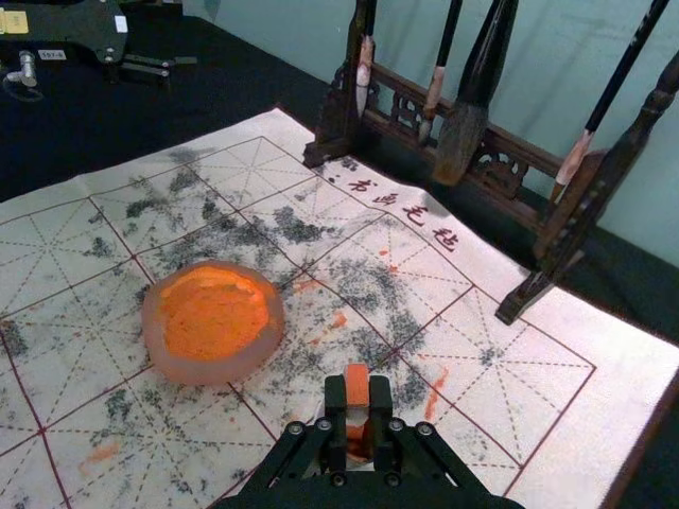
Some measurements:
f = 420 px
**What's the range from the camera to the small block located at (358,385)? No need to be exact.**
About 0.15 m.

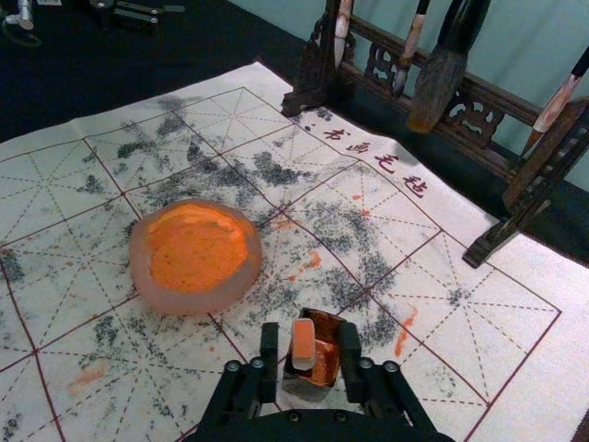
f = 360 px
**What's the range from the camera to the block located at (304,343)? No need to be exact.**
About 0.15 m.

